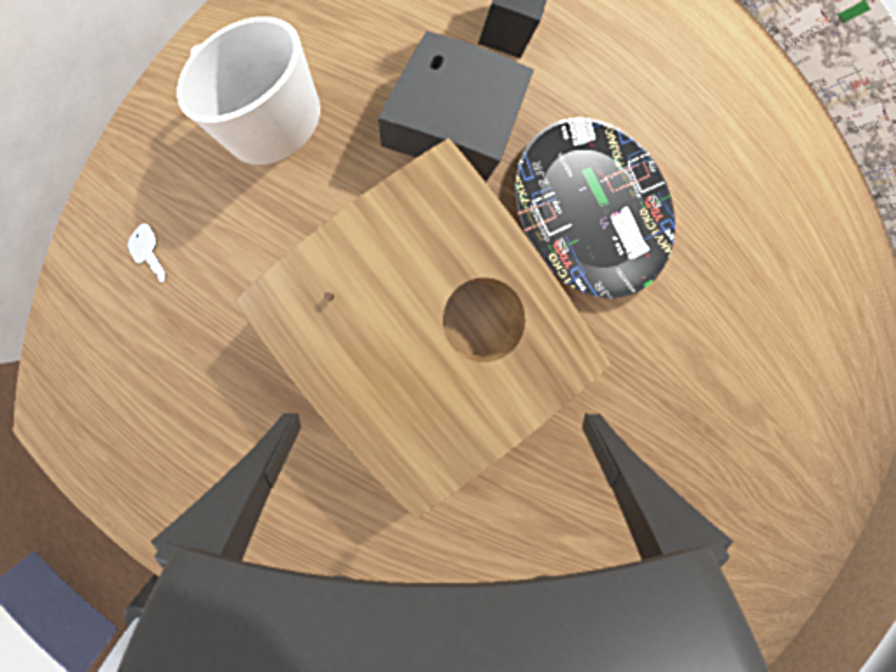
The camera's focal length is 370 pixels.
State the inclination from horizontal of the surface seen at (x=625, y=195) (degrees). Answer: 0
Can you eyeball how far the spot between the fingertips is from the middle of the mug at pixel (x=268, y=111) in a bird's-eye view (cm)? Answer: 21.7
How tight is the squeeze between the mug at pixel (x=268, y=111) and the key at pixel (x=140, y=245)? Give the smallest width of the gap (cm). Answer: 8.7
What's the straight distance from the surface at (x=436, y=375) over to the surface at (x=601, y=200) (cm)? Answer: 18.5
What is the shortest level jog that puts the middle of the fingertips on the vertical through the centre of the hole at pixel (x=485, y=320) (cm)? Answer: 4.5
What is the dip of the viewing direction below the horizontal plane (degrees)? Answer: 82
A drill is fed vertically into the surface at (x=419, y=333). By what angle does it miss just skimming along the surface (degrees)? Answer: 90
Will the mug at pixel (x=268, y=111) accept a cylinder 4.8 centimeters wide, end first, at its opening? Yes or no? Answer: yes
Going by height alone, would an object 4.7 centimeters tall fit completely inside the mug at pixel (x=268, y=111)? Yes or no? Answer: yes
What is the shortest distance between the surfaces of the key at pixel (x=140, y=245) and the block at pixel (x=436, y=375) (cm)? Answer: 9.2
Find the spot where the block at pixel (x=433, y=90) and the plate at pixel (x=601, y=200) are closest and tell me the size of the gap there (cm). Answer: 1.6
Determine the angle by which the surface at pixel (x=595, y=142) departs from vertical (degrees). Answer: 66
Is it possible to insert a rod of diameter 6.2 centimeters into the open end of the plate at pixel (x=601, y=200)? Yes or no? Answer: yes
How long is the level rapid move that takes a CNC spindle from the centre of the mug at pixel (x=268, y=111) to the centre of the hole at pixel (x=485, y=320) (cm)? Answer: 21.0
